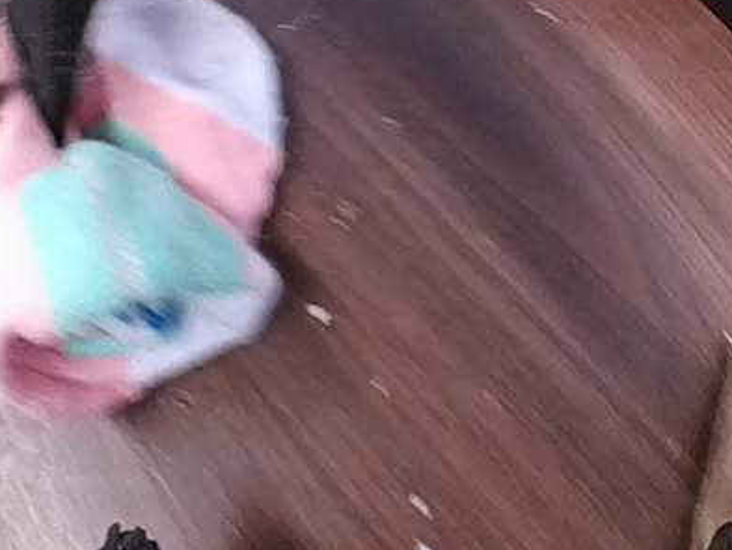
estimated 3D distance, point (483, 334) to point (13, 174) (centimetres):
10.8
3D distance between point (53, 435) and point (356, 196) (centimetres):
9.5
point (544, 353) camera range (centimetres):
14.8
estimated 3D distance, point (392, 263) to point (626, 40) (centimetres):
11.6
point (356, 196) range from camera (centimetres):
16.0
